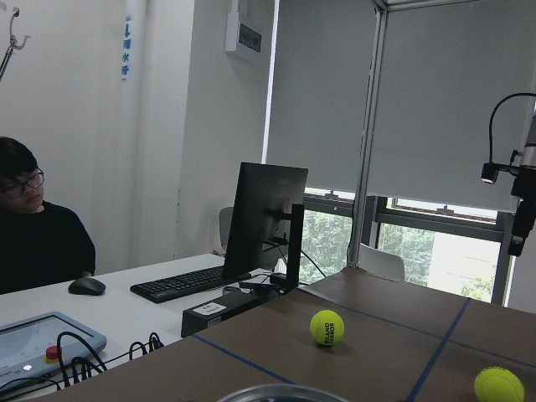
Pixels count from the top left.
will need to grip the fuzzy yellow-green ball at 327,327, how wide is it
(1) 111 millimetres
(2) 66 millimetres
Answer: 2
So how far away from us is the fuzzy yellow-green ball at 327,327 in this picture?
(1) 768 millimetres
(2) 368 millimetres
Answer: 1
